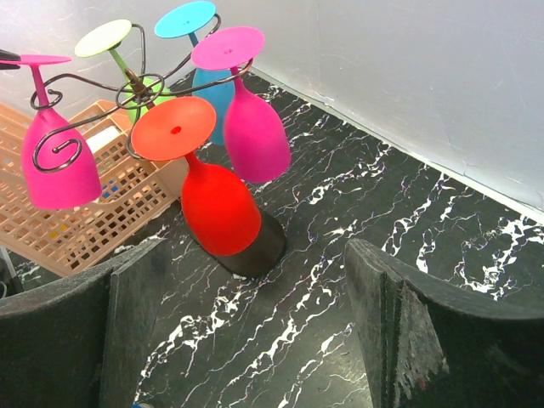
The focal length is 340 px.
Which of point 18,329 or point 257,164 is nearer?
point 18,329

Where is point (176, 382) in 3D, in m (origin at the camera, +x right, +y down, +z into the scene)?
(-0.143, 0.261, 0.492)

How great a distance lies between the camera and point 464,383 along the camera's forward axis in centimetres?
6.5

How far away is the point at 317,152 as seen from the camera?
0.683 metres

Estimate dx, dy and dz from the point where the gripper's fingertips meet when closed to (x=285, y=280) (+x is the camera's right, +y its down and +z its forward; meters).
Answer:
(0.029, 0.104, 0.397)

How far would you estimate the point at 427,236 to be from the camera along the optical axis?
53.8cm

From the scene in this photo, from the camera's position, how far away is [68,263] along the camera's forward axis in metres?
0.606

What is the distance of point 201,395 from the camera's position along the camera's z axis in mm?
476

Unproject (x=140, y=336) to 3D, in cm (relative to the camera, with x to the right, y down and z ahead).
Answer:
(-4.7, 4.6, 11.8)

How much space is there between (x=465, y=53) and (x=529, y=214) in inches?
10.67

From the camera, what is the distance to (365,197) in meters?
0.602

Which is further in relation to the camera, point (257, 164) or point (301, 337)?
point (301, 337)

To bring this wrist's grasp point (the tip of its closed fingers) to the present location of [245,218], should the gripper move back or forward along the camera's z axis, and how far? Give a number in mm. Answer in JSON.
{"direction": "forward", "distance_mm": 220}

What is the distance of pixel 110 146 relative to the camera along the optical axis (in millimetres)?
699

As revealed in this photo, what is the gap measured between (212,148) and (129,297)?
0.667 meters

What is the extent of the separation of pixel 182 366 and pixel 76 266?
0.972 feet

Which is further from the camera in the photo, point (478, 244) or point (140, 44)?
point (140, 44)

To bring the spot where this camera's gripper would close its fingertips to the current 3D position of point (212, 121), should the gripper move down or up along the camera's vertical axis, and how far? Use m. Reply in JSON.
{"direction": "up", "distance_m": 0.089}

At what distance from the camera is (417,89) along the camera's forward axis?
56.6cm

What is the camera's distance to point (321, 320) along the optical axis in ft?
1.642

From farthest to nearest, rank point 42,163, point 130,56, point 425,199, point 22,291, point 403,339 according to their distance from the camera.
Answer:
1. point 130,56
2. point 22,291
3. point 425,199
4. point 42,163
5. point 403,339

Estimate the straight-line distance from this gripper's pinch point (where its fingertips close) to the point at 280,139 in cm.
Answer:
29.5

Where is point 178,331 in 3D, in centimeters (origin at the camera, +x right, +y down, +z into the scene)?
(-15.2, 19.9, 53.6)

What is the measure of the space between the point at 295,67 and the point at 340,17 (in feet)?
0.642

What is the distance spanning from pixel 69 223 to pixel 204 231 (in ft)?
1.088

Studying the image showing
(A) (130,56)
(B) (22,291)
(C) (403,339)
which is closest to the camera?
(C) (403,339)

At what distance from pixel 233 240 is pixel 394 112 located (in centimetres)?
43.5
